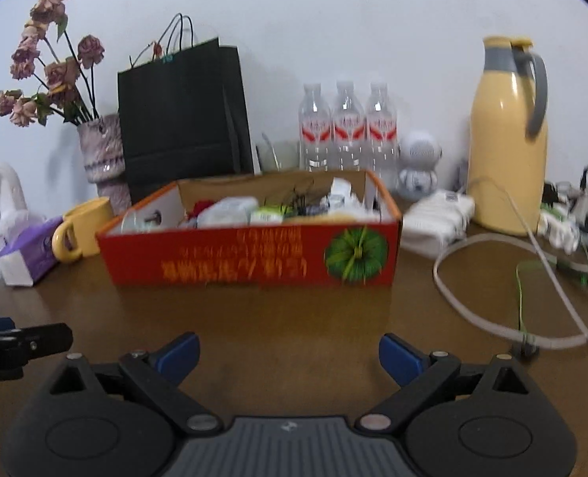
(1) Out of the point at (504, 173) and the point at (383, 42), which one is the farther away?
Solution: the point at (383, 42)
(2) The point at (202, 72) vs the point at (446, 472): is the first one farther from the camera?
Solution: yes
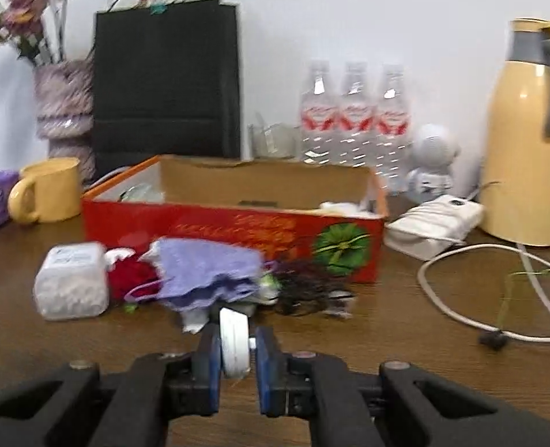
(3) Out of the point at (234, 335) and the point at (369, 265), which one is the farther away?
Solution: the point at (369, 265)
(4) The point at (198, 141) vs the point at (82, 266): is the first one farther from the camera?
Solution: yes
